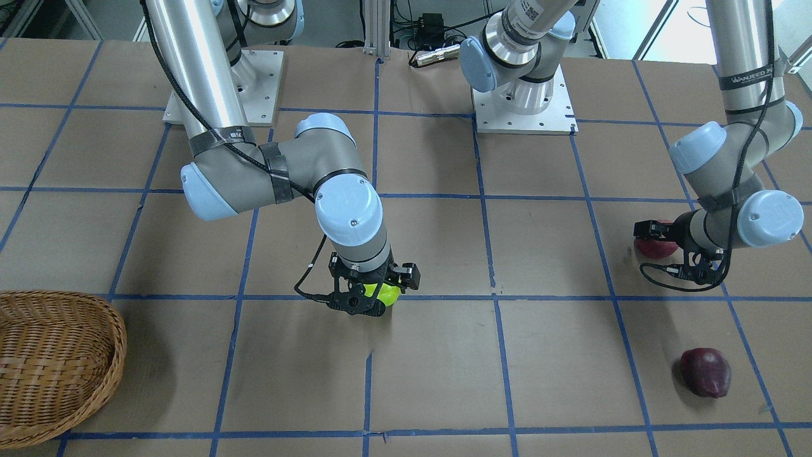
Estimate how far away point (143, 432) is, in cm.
71.9
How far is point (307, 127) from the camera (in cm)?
58.7
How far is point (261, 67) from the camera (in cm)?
112.8
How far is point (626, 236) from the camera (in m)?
0.95
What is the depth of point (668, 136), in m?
1.10
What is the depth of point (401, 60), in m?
1.19
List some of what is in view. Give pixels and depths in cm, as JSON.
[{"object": "rear aluminium frame post", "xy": [377, 43], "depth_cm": 116.0}]
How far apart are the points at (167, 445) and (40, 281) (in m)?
0.41
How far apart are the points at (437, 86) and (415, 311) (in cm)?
60.8
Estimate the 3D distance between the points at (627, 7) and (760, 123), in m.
2.47
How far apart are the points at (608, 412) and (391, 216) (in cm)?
54.5
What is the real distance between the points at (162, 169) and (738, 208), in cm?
107.7
